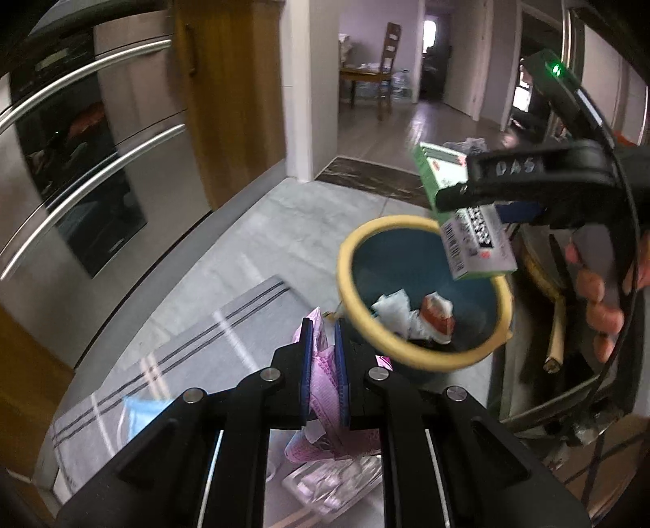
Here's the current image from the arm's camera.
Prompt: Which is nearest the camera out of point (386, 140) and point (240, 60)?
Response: point (240, 60)

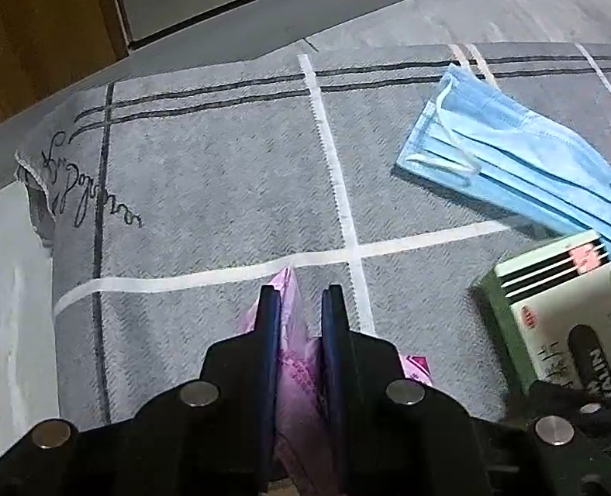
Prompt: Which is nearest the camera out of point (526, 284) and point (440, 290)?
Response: point (526, 284)

